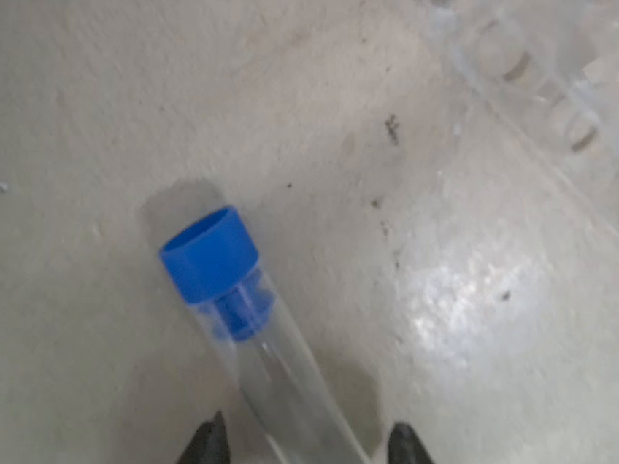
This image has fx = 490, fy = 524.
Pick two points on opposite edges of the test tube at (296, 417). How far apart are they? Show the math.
Real size ≈ 1.6 cm
Edge pixels: (265, 434), (333, 399)
Size in pixels = √((333 − 265)² + (434 − 399)²) = 76 px
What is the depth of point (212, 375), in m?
0.100
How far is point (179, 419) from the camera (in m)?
0.101
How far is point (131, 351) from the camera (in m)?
0.099
